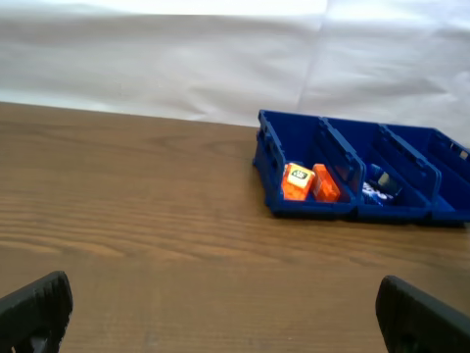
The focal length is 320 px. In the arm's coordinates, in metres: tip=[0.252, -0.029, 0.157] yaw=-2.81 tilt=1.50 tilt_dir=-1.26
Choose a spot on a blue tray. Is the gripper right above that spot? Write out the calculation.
Blue tray: at (430, 165)
Where the gripper would land: below the image
Gap right in the image ≈ 0.258 m
Gap up in the image ≈ 0.292 m
Image right, in the arm's axes = (cos(yaw), sin(yaw)) = (cos(-2.81), sin(-2.81)) = (-0.946, -0.326)
Image up, in the arm's axes = (-sin(yaw), cos(yaw)) = (0.326, -0.946)
Move = gap right × image right + gap up × image up = 0.258 × (-0.946, -0.326) + 0.292 × (0.326, -0.946) = (-0.149, -0.360) m
Target = tip + move = (0.252, -0.029) + (-0.149, -0.360) = (0.103, -0.389) m
Distance to move = √((-0.149)² + (-0.360)²) = 0.390 m
Lined up (within 0.02 m)? 0.390 ≥ 0.02, so no
